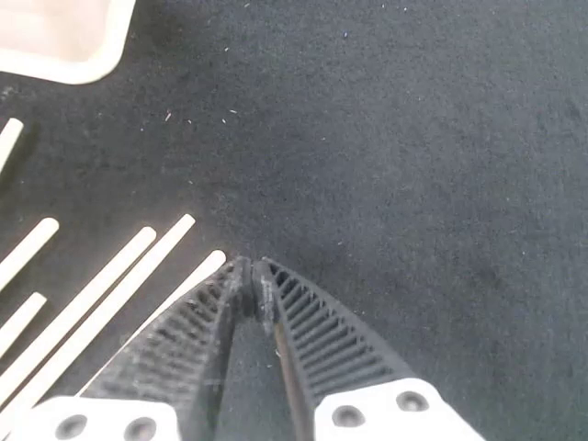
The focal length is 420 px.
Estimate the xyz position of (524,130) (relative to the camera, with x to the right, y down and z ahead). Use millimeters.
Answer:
(109, -39, 194)

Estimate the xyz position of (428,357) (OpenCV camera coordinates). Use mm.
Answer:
(53, 54, 158)

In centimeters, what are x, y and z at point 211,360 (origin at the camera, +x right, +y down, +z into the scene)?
(-1.7, 3.2, 9.2)

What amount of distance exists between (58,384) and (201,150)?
9.6cm

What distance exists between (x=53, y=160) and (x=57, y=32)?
0.054 m

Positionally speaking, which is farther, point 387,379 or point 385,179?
point 385,179

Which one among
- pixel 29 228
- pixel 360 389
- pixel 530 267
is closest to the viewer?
pixel 360 389

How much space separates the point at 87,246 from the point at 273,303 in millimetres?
77

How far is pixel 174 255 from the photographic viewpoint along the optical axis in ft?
0.506

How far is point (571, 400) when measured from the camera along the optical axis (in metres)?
0.162

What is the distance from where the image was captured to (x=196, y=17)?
184 millimetres

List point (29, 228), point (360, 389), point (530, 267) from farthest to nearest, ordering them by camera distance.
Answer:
point (530, 267), point (29, 228), point (360, 389)

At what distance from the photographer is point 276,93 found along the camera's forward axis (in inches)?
7.08

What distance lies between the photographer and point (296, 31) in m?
0.190

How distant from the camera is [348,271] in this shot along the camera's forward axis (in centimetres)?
16.3

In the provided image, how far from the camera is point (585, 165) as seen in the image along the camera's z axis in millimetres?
194

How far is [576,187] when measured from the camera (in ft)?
0.622

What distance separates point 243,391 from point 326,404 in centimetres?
7.6

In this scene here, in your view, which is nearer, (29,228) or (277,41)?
(29,228)

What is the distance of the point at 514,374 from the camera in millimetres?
161

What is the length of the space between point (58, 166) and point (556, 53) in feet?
0.772

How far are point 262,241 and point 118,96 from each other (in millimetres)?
83

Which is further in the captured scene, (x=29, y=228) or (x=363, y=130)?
(x=363, y=130)
